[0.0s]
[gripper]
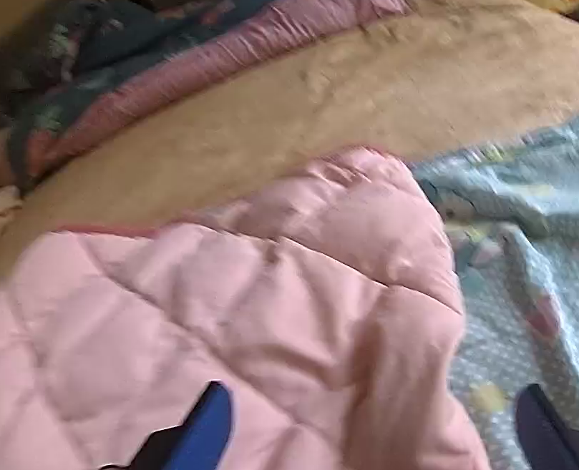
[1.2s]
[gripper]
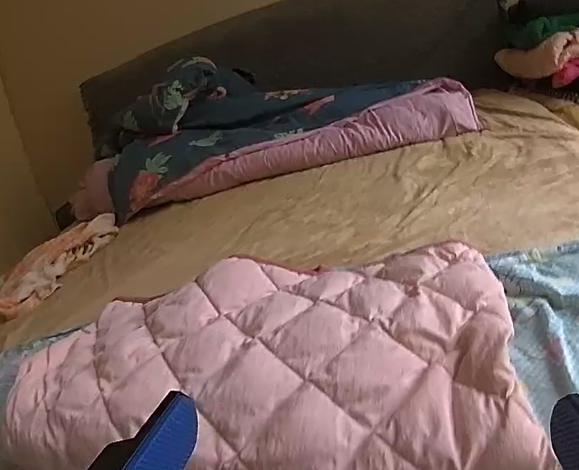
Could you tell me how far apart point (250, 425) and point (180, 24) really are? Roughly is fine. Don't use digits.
two thousand two hundred sixty millimetres
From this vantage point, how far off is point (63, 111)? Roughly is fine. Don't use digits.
two thousand three hundred eighty-three millimetres
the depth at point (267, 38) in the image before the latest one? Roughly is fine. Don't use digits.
nine hundred sixty-six millimetres
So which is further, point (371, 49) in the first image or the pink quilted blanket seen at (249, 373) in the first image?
point (371, 49) in the first image
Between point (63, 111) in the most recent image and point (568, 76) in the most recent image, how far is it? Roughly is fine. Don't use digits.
two thousand six hundred nineteen millimetres
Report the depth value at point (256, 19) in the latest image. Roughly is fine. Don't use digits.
one thousand nine hundred nine millimetres
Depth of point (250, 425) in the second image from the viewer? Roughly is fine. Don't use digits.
two hundred ninety millimetres
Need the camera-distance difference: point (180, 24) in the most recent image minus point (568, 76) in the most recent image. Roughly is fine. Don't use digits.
eight hundred eighty-one millimetres
